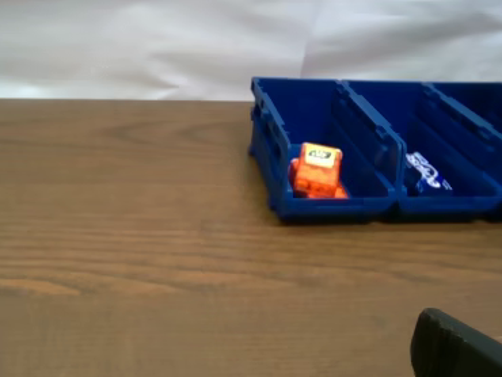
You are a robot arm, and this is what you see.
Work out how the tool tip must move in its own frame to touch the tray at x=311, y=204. right by 3.3 in, down by 4.5 in, forward by 10.0 in
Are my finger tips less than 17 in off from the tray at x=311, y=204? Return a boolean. true
